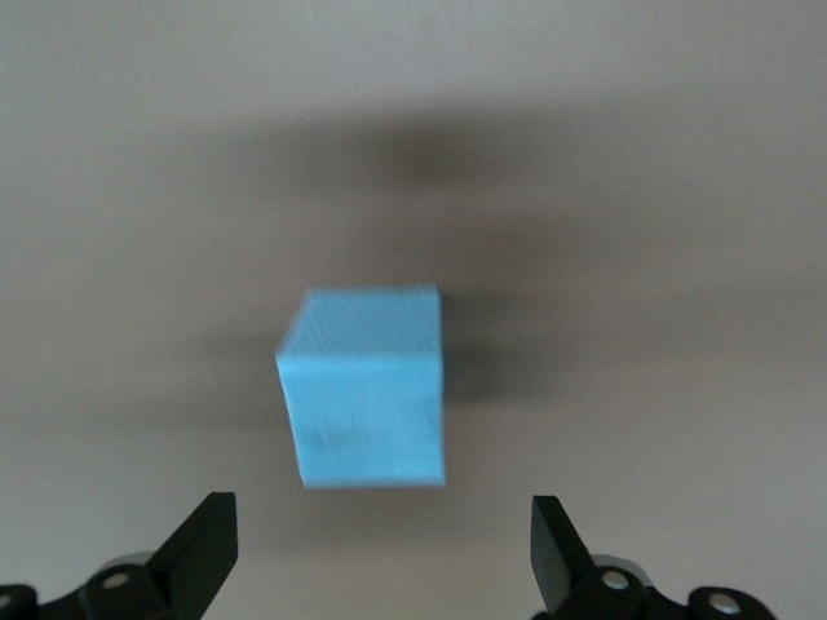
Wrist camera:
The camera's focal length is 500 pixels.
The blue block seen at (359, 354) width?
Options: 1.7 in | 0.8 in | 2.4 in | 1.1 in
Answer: 2.4 in
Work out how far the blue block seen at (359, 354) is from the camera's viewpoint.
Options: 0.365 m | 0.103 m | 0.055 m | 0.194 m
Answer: 0.194 m
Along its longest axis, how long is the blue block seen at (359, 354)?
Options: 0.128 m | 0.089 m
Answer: 0.089 m
